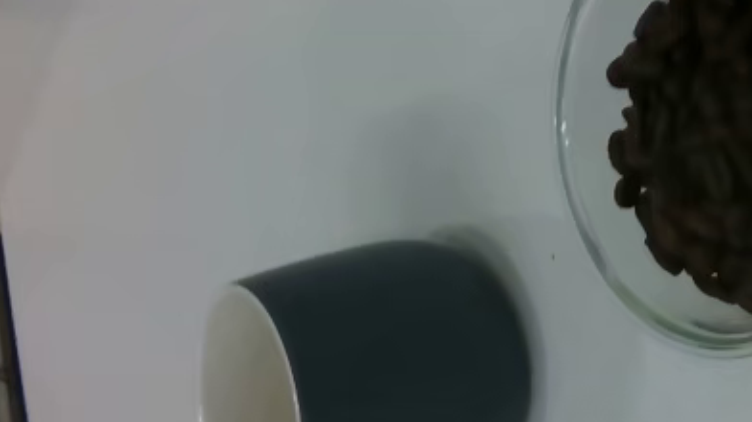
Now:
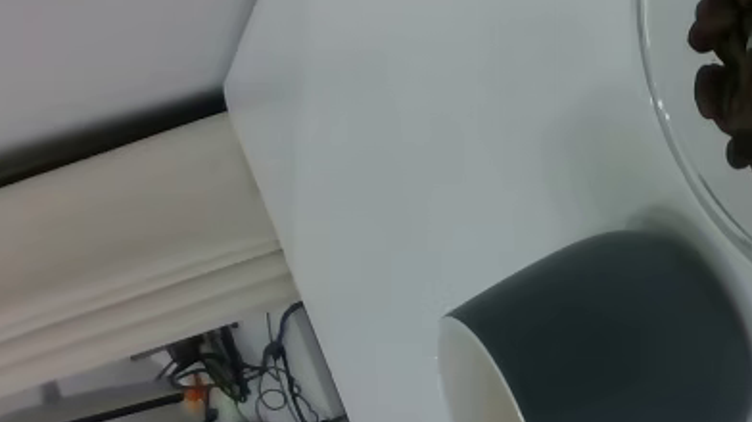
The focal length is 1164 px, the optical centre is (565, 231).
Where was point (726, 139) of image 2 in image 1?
[617, 176]
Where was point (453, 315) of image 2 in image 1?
[241, 284]
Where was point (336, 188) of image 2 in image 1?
[87, 124]
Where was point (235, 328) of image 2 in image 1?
out of view
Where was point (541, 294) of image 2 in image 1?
[342, 285]
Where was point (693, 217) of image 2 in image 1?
[504, 246]
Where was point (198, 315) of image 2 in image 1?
out of view
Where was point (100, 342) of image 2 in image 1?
out of view
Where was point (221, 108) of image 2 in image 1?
out of view
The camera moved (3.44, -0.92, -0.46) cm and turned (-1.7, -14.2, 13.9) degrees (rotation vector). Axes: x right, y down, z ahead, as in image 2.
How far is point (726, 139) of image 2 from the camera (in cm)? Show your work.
Match in image 1: (617, 176)
Lens distortion: small
Without the rotation = (617, 176) rotated by (1.7, 14.2, -13.9) degrees = (893, 91)
Disparity in x = 893 − 726 = 167 px
Pixels from centre = 893 − 565 = 328 px
Depth = (focal length × move right − pixels from centre × move ahead) / disparity = (1164 × 3.44 − 328 × (-0.46)) / 167 = (4004.16 − (-150.88)) / 167 = 4155.04 / 167 = 24.9 cm
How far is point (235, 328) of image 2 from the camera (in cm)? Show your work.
Match in image 1: out of view, so can't triangulate
Depth ≈ 187.4 cm
